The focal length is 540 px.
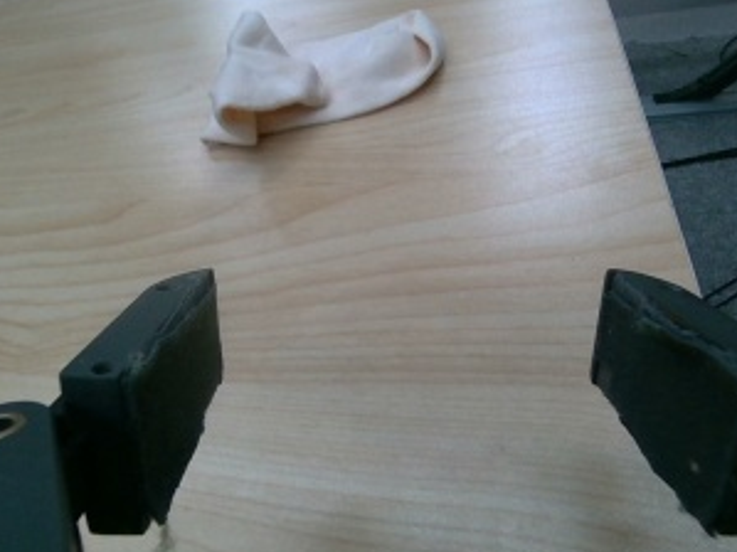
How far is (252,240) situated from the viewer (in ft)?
0.637

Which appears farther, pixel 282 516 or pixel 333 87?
pixel 333 87

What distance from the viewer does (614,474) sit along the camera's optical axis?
0.379 ft

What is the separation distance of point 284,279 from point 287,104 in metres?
0.102

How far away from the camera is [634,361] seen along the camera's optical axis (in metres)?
0.084

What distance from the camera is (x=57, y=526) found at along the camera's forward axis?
0.162 ft

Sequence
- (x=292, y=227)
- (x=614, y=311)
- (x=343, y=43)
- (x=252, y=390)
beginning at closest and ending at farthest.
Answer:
(x=614, y=311), (x=252, y=390), (x=292, y=227), (x=343, y=43)

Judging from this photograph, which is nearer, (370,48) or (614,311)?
(614,311)

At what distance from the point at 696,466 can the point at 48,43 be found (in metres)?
0.486

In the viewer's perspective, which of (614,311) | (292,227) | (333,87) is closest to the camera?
(614,311)

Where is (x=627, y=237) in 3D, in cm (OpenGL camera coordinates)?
(7.6, 1.1, -15.8)

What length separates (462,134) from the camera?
208 millimetres

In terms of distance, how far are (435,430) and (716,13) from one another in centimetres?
159.9

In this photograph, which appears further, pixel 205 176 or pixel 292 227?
pixel 205 176

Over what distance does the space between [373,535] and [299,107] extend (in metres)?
0.187

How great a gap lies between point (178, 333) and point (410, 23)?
0.233 metres

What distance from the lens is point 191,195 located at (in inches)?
8.76

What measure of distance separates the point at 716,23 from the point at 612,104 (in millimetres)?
1451

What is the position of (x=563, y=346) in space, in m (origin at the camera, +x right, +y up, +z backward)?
(0.050, -0.018, -0.139)

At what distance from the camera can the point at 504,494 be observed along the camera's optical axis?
118 millimetres

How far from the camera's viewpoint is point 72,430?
6.7 cm

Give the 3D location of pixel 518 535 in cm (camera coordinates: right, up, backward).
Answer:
(3.1, -5.4, -11.2)

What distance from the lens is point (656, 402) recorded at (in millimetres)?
79
